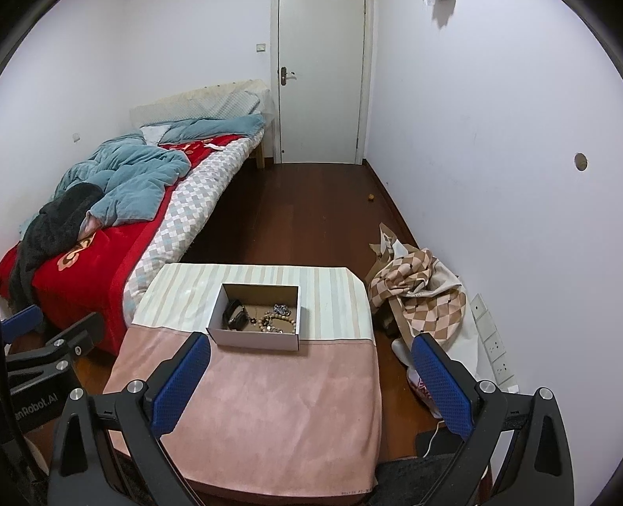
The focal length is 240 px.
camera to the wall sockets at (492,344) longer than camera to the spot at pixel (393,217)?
no

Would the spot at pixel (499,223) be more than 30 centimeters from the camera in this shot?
yes

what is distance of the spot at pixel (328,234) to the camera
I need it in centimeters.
151.0 centimeters

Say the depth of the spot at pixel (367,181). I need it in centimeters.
214.5 centimeters

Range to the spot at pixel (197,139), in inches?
65.2 inches

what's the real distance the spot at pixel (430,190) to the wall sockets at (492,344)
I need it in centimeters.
82.0 centimeters

